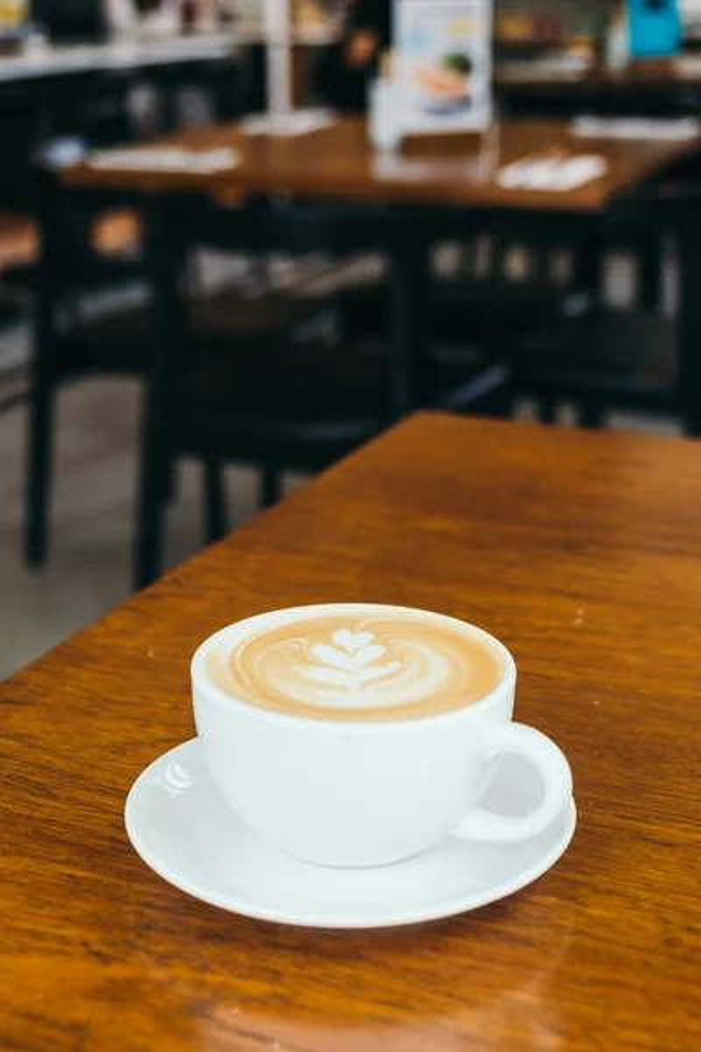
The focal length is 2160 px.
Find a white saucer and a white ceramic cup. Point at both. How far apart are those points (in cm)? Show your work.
White saucer: pixel (318, 891), depth ~ 76.1 cm
White ceramic cup: pixel (368, 765), depth ~ 75.4 cm
Offset across the image ~ 4.9 cm
Depth offset = 76.1 - 75.4 = 0.7 cm
Distance = sqrt(offset across the image**2 + depth offset**2) = sqrt(4.9**2 + 0.7**2) = 4.9 cm
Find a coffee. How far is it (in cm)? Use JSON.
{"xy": [358, 665], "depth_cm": 78.6}
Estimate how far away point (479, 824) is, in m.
0.768
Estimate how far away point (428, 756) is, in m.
0.756
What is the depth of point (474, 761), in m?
0.764
